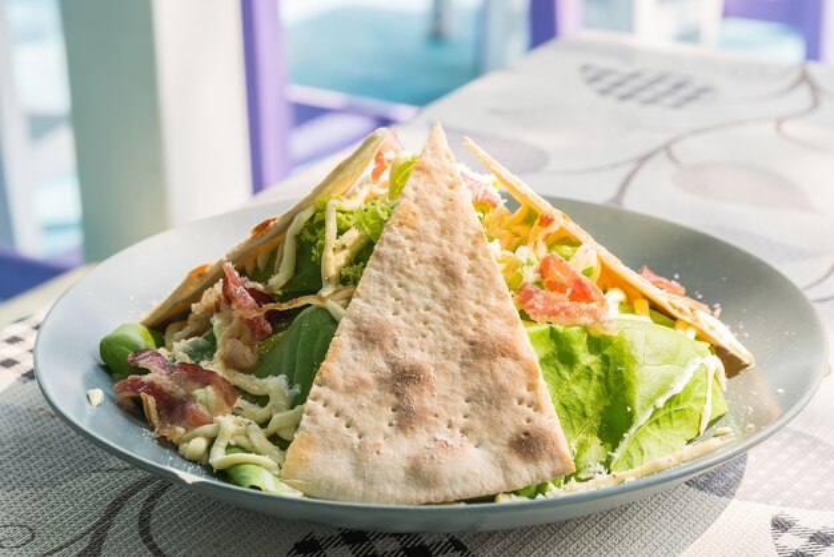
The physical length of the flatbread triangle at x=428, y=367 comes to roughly 12.1 cm.
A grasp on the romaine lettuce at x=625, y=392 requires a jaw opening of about 6.3 cm.
